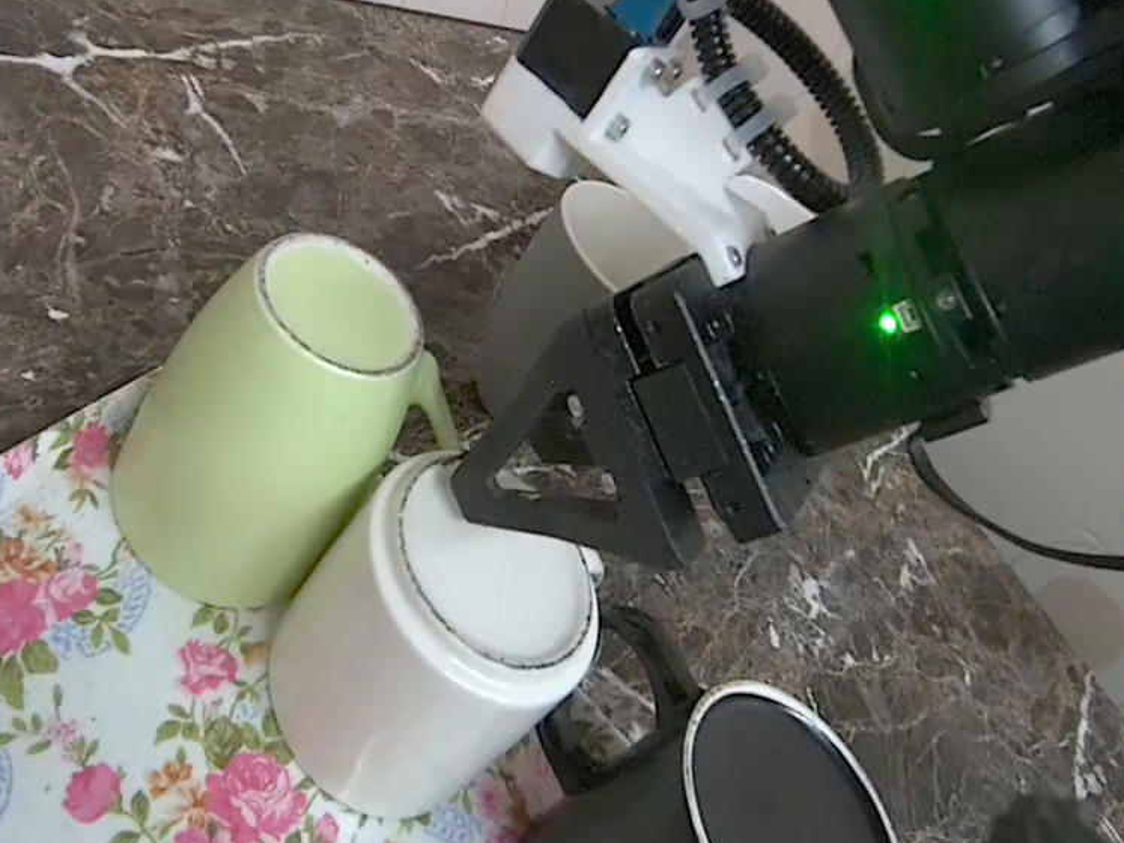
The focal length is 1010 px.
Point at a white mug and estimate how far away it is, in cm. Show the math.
Location: (423, 663)
Endpoints: (316, 566), (531, 728)
Span in the image = √((531 − 316)² + (728 − 566)²) = 269 px
Physical span ≈ 7.8 cm
Depth = focal length × physical span / span in the image = 1010 × 7.8 / 269 = 29.3 cm
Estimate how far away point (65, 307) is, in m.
0.398
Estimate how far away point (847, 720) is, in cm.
47.5
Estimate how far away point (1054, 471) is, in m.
0.694
